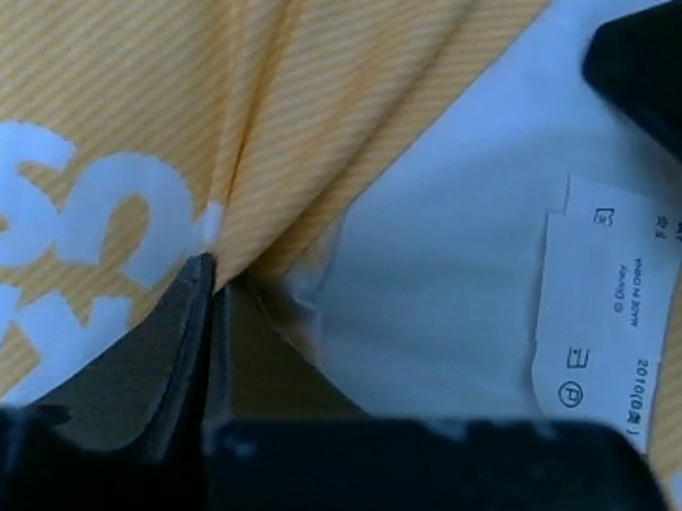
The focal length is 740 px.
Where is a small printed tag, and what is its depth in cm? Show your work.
Location: (605, 316)
Endpoints: (539, 300), (667, 324)
Apparent size = √((667 − 539)² + (324 − 300)²) = 130 px
Real size ≈ 2.7 cm
Depth = focal length × real size ÷ apparent size = 740 × 2.7 ÷ 130 = 15.4 cm
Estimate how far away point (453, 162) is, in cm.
15.0
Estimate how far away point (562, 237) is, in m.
0.15
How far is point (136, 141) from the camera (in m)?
0.14
